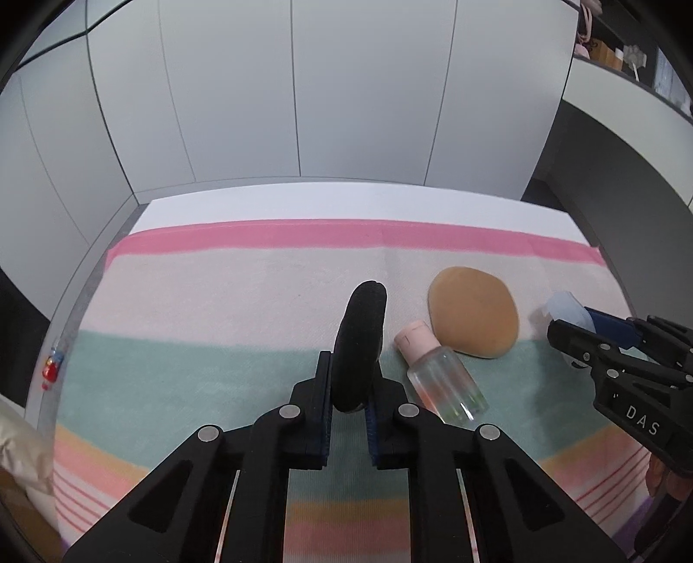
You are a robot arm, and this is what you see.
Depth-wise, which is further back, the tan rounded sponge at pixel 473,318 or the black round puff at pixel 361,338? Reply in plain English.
My answer is the tan rounded sponge.
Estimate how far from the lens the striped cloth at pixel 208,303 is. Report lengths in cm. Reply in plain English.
Estimated at 16.3 cm.
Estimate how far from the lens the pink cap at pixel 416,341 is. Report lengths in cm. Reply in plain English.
Somewhere near 13.1 cm.
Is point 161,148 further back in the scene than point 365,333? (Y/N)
Y
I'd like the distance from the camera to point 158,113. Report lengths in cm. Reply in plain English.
It's 65.2 cm away.
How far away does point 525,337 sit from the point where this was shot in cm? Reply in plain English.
15.3 cm, roughly.
